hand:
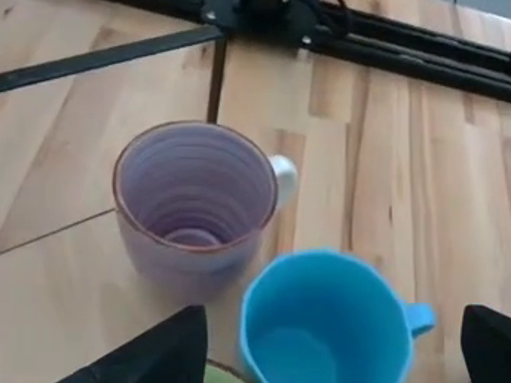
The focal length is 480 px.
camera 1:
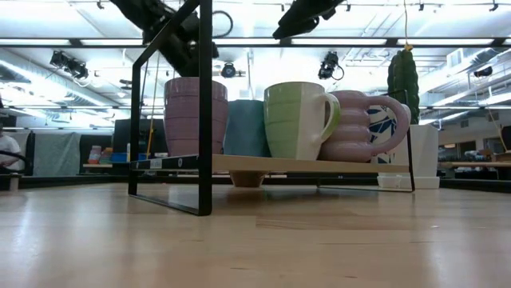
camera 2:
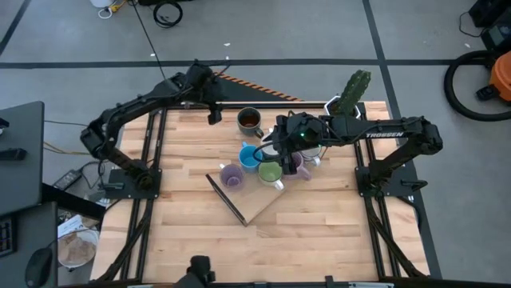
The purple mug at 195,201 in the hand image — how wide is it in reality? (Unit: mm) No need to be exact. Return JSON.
{"answer_mm": 90}
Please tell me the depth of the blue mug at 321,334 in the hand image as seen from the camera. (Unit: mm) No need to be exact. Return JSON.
{"answer_mm": 324}
